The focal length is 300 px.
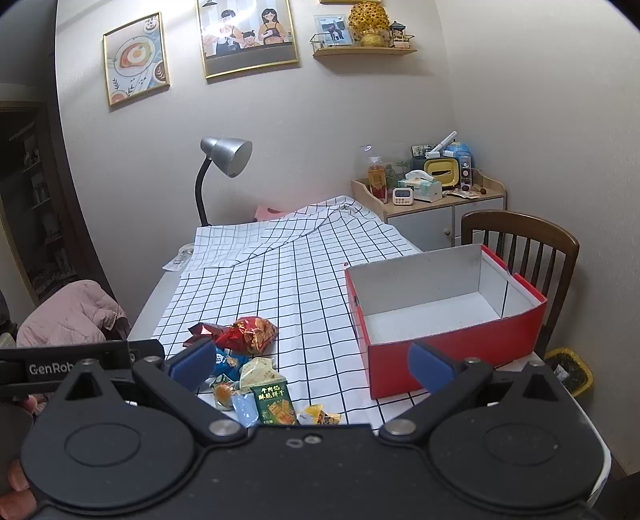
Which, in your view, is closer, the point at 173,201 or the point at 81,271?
the point at 173,201

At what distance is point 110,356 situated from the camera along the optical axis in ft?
0.392

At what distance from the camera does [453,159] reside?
1.145 meters

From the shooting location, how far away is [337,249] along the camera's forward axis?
89.1 centimetres

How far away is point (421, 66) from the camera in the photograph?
3.627ft

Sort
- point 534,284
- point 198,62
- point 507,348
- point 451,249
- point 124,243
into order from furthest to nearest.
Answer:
point 124,243 → point 198,62 → point 534,284 → point 451,249 → point 507,348

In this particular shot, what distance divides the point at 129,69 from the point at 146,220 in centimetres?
70.8

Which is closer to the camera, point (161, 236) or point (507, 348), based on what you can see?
point (507, 348)

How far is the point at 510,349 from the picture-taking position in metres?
0.367

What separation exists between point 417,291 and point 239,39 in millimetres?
1183

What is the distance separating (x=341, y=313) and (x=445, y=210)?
71.3cm

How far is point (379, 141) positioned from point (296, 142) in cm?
37.3

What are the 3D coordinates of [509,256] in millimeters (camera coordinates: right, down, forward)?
(703, -57, 907)

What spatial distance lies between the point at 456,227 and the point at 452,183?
237 mm

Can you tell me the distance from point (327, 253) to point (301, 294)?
0.717ft

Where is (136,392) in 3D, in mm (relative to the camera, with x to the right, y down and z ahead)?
(-55, 37, 74)

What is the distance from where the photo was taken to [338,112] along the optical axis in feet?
3.794

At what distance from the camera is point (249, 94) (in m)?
1.060

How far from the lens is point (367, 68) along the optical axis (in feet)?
3.568

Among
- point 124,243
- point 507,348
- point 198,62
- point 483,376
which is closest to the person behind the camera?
point 483,376

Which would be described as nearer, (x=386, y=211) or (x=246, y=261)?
(x=246, y=261)

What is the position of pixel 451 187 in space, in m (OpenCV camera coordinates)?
(0.613, -0.380, 1.194)

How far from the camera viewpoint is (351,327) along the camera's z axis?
21.83 inches
